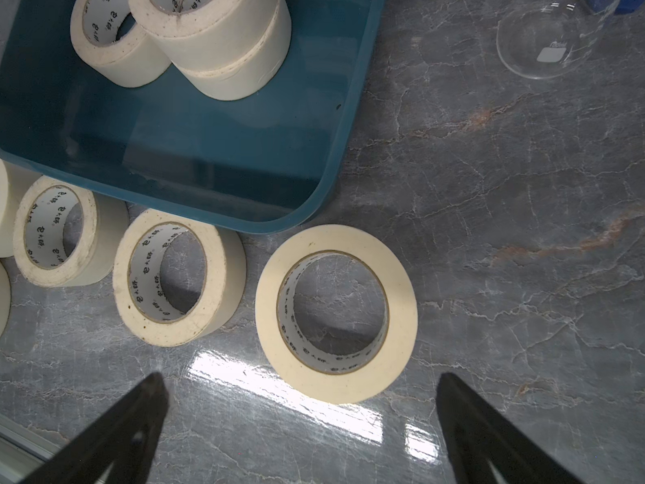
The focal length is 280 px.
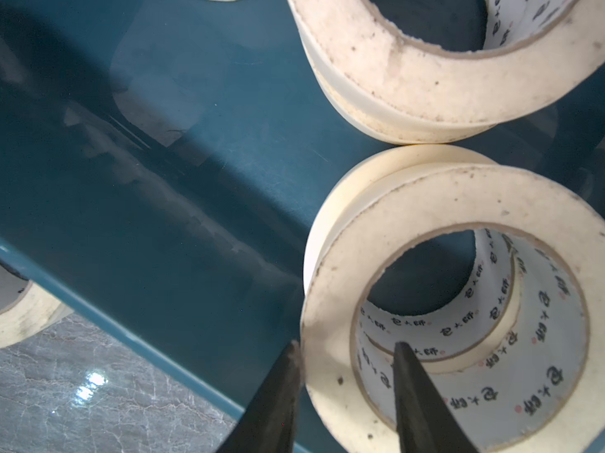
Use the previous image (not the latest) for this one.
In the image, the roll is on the left.
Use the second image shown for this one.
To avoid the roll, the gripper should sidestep left.
